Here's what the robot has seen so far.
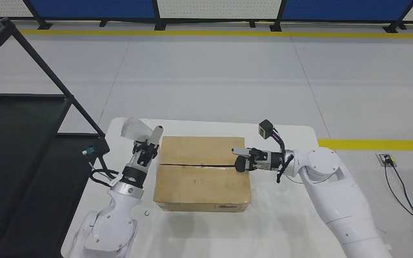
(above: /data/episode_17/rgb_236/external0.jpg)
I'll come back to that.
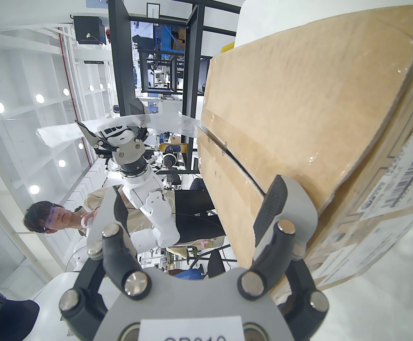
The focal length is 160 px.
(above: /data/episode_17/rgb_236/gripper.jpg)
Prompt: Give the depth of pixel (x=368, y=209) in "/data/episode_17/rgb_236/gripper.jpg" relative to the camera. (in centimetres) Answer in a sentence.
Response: Pixel (x=368, y=209) in "/data/episode_17/rgb_236/gripper.jpg" has a depth from the camera of 8.8 centimetres.

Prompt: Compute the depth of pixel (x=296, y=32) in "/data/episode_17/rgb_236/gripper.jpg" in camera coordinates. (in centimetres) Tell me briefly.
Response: Pixel (x=296, y=32) in "/data/episode_17/rgb_236/gripper.jpg" lies at roughly 9.7 centimetres from the camera.

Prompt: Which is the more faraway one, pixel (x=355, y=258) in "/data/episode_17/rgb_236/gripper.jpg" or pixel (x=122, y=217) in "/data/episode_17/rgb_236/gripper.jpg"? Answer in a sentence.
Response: Of pixel (x=355, y=258) in "/data/episode_17/rgb_236/gripper.jpg" and pixel (x=122, y=217) in "/data/episode_17/rgb_236/gripper.jpg", the one with the larger depth is pixel (x=355, y=258) in "/data/episode_17/rgb_236/gripper.jpg".

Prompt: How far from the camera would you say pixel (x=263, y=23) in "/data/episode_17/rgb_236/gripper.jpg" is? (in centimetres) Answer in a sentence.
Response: The z-distance from the camera to pixel (x=263, y=23) in "/data/episode_17/rgb_236/gripper.jpg" is 37.0 centimetres.

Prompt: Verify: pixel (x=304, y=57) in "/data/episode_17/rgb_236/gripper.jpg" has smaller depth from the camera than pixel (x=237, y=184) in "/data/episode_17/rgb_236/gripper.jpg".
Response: yes

